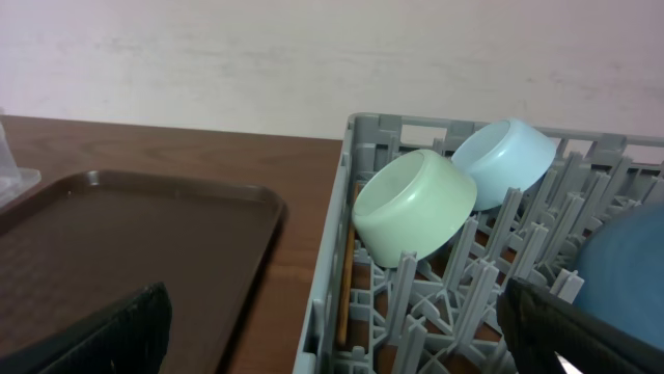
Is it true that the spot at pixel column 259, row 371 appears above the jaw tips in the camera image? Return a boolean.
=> False
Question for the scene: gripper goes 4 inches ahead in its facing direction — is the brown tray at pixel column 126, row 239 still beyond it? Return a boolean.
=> True
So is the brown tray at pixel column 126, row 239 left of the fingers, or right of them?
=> Left
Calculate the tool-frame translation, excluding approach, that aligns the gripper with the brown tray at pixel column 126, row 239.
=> Left by 8.6 inches, down by 5.1 inches
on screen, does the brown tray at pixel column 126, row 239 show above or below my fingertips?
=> Above
